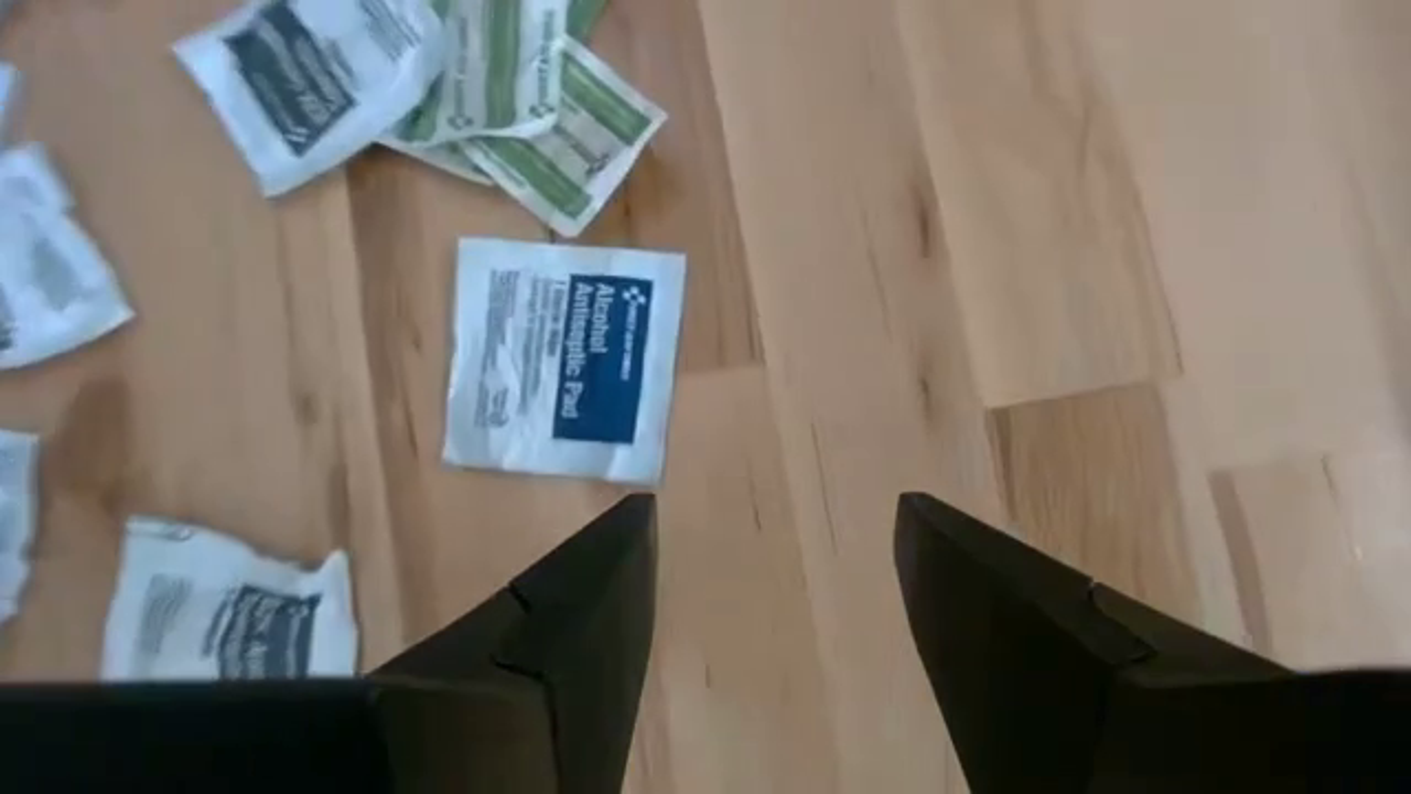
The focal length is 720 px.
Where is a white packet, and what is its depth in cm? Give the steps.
Position in the image: (565, 309)
Opposite edges: (555, 473), (572, 249)
Size in pixels = √((572 − 555)² + (473 − 249)²) = 225 px
Actual size ≈ 4.9 cm
Distance from the camera = focal length × actual size / size in pixels = 720 × 4.9 / 225 = 15.7 cm
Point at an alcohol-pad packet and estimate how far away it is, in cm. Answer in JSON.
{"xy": [316, 69], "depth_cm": 16.4}
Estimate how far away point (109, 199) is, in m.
0.166
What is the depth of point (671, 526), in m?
0.154
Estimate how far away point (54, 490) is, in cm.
16.1
